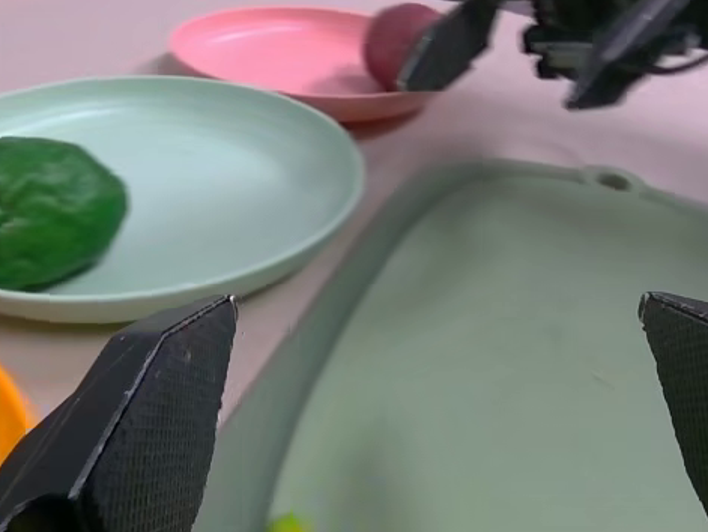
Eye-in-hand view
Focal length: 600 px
Could you tell me how far apart point (256, 83) and point (107, 367) really are? Round it. Say it as you would aloud.
thirty-six centimetres
Is point (451, 314) farther from the camera than the dark-red fruit near (396, 42), or is it the other way around?
the dark-red fruit near (396, 42)
What's the distance to point (89, 122) from the camera position? Round it. Say it as you would aloud.
thirty-three centimetres
Range to point (196, 466)? Round it. Say it as you would aloud.
eight centimetres
Quick check: how far is the dark-red fruit near (396, 42) from point (323, 220)? Round it. Say it as you would aloud.
seventeen centimetres
